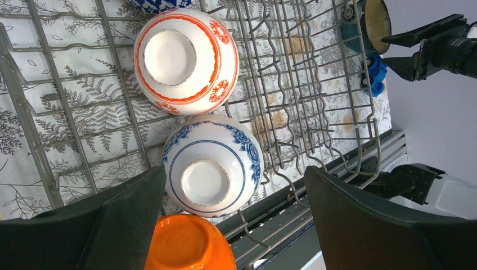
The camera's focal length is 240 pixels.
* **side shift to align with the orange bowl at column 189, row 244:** Left: 0.041 meters.
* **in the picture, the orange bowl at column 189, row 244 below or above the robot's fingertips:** Below.
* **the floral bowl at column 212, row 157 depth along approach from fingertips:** 0.050 meters.
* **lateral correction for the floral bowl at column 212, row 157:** Left.
